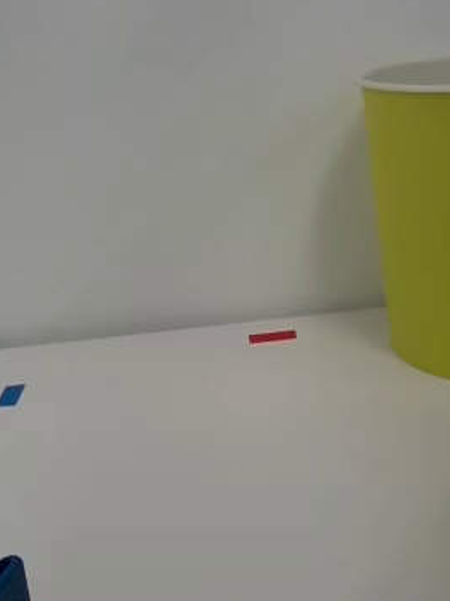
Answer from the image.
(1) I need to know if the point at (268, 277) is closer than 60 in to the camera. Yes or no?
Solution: yes
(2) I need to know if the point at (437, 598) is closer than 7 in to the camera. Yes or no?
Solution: no
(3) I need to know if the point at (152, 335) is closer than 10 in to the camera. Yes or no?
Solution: no
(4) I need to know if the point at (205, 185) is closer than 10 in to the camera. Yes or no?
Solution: no
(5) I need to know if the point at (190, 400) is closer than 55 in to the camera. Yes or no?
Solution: yes
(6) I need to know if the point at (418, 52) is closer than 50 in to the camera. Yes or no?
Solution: yes
